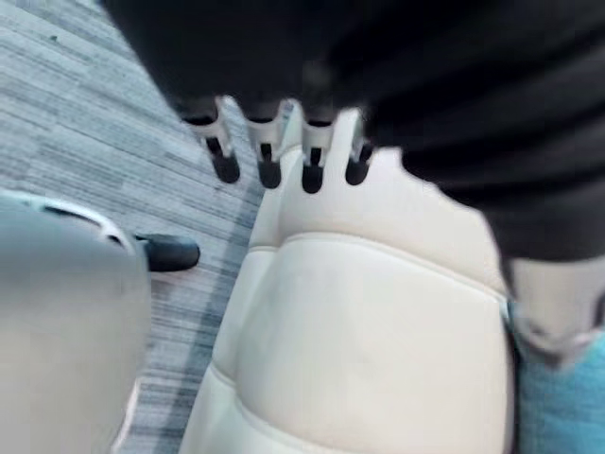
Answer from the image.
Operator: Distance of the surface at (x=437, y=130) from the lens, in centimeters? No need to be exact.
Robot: 9 cm
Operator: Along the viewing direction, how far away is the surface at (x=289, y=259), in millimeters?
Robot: 306 mm
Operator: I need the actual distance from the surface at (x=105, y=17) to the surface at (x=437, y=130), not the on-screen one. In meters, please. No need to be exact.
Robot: 0.77 m
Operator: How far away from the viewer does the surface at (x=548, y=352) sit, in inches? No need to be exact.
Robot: 7 in
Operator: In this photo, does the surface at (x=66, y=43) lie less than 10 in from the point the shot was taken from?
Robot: no
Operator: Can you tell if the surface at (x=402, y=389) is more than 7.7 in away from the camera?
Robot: yes
